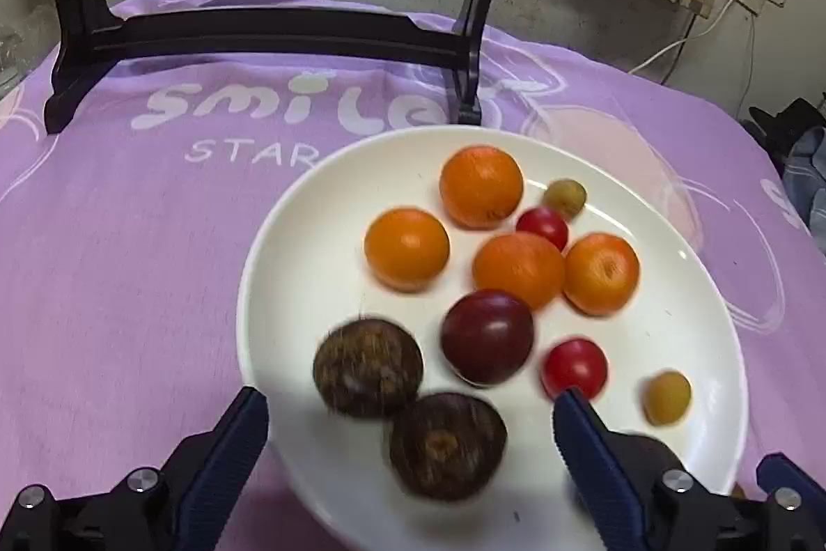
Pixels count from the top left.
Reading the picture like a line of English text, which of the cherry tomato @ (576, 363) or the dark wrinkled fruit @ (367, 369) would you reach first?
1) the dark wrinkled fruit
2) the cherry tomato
1)
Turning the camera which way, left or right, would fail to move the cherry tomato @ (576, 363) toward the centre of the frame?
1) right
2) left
2)
